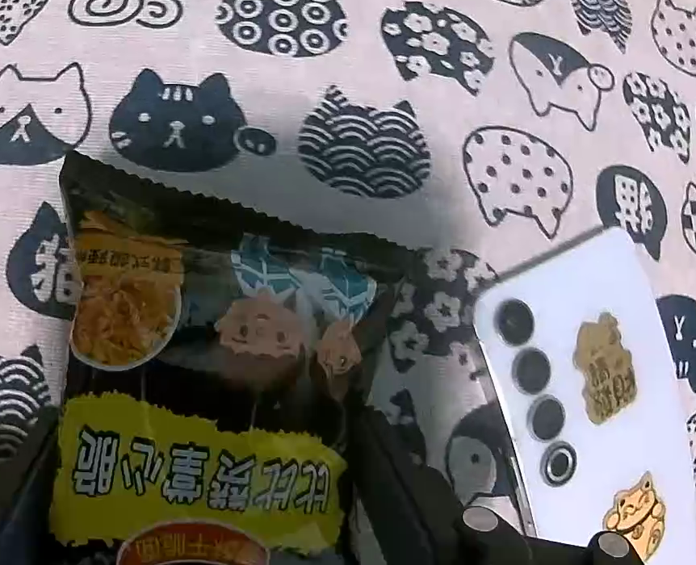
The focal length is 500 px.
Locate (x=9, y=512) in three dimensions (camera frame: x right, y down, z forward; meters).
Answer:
(-0.052, 0.038, 0.060)

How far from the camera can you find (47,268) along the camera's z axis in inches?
4.63

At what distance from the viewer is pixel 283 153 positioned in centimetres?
13.9

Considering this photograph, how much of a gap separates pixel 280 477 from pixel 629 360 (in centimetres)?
11.9

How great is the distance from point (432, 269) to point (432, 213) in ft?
0.06

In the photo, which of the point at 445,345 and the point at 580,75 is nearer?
the point at 445,345

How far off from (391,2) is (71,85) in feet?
0.36

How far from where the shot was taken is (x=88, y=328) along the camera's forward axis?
8.1 cm

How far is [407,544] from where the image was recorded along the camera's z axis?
7.8 centimetres

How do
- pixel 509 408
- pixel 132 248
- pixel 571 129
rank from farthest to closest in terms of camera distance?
pixel 571 129 > pixel 509 408 > pixel 132 248

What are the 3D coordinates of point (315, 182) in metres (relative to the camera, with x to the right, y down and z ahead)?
(-0.009, -0.028, 0.140)

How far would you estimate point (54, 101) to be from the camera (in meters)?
0.12

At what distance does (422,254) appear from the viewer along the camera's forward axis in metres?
0.14

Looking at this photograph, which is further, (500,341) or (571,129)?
(571,129)

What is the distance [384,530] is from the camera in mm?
87

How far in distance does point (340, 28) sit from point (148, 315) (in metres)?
0.11

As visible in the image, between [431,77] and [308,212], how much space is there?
0.06 meters

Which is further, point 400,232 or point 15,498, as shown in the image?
point 400,232

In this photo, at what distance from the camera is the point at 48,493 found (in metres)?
0.07

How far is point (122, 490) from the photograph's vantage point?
0.07 m

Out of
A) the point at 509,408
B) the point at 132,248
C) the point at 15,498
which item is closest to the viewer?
the point at 15,498

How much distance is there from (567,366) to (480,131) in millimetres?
76

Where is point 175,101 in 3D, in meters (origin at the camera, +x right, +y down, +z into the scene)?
(-0.048, -0.054, 0.133)
